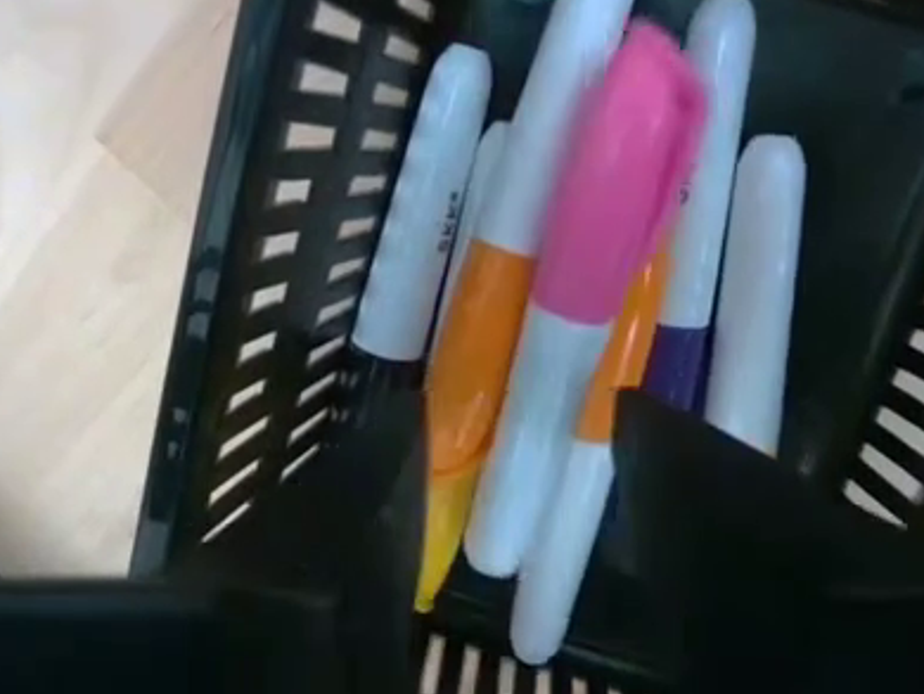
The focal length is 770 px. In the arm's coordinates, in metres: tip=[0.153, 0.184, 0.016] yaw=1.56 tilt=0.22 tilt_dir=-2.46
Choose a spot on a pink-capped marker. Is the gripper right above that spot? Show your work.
Pink-capped marker: pixel (607, 216)
Spot straight below the gripper: (532, 406)
Gap right in the image ≈ 0.011 m
Gap up in the image ≈ 0.029 m
Image right, in the arm's axes = (cos(yaw), sin(yaw)) = (cos(1.56), sin(1.56)) = (0.011, 1.000)
Image up, in the arm's axes = (-sin(yaw), cos(yaw)) = (-1.000, 0.011)
Move = gap right × image right + gap up × image up = 0.011 × (0.011, 1.000) + 0.029 × (-1.000, 0.011) = (-0.029, 0.011) m
Goal = tip + move = (0.153, 0.184) + (-0.029, 0.011) = (0.124, 0.195) m
Distance to move = √((-0.029)² + 0.011²) = 0.031 m
Lined up (within 0.02 m)? 0.031 ≥ 0.02, so no
